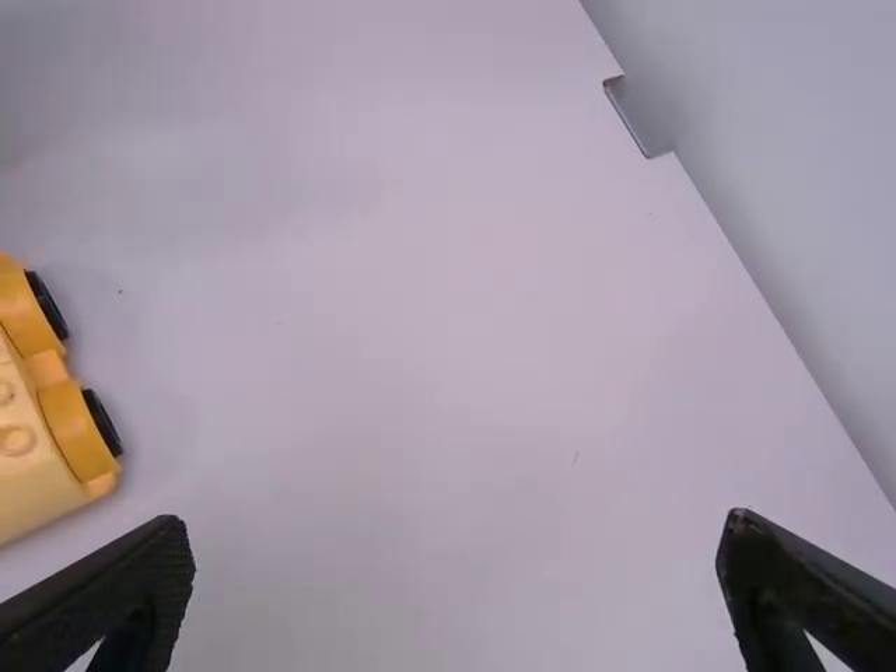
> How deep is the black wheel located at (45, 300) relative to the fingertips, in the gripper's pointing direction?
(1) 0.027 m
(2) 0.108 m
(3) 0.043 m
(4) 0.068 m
2
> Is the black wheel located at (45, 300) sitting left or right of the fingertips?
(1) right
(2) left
2
